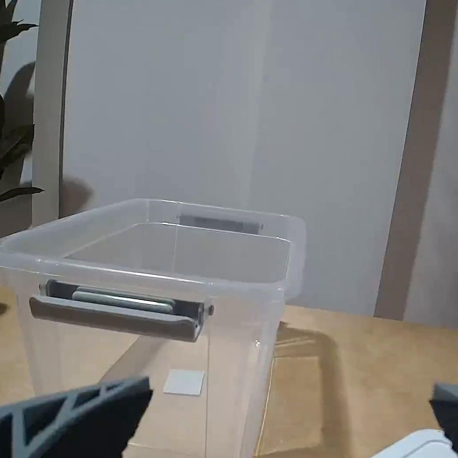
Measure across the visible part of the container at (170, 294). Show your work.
Actual size ≈ 16.5 cm
Opposite edges: (18, 317), (273, 349)
Size in the image = √((273 − 18)² + (349 − 317)²) = 257 px
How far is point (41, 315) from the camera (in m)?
0.229
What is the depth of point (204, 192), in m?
1.663
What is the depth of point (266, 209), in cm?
149.0
